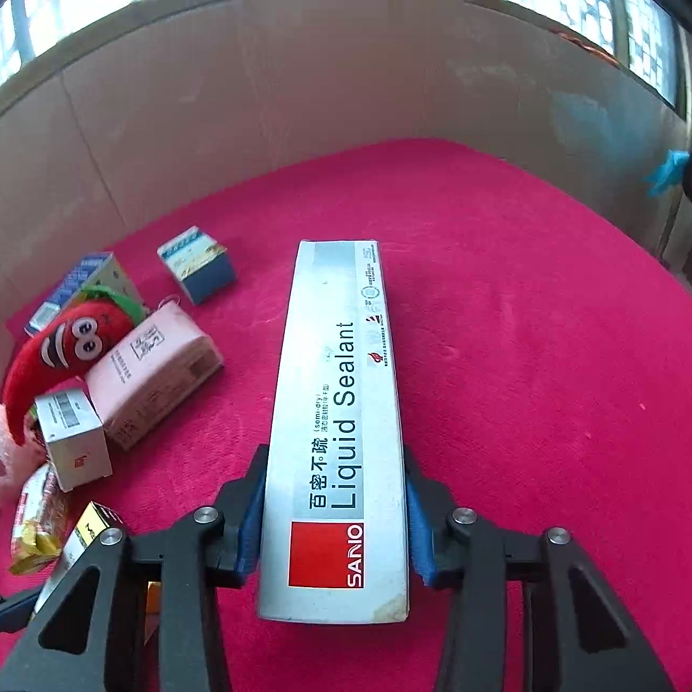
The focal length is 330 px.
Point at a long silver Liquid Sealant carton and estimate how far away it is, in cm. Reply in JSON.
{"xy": [334, 522], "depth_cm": 8.7}
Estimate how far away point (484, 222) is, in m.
0.224
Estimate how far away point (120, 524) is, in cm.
12.0
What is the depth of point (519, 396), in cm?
13.6
